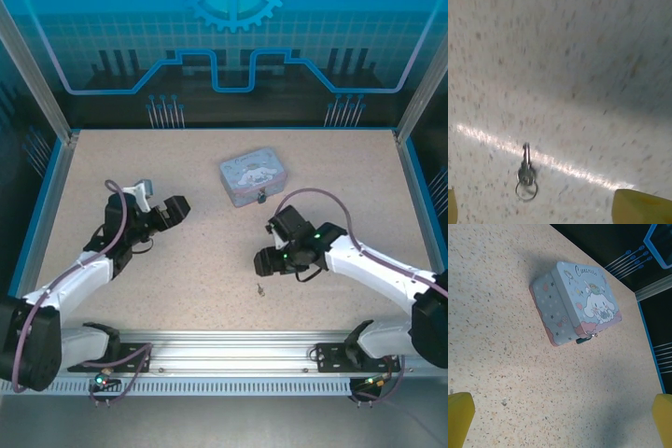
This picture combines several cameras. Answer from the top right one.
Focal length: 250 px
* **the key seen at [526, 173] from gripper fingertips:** 87 mm
